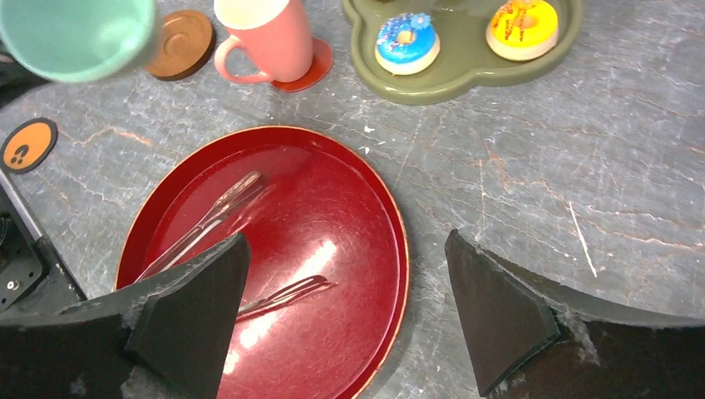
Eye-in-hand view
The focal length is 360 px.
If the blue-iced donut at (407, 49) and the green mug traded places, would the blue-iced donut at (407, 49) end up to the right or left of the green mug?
Left
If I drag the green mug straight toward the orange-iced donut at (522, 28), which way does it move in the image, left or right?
Right
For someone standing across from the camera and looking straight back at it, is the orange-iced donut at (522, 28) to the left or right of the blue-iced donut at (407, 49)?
Left
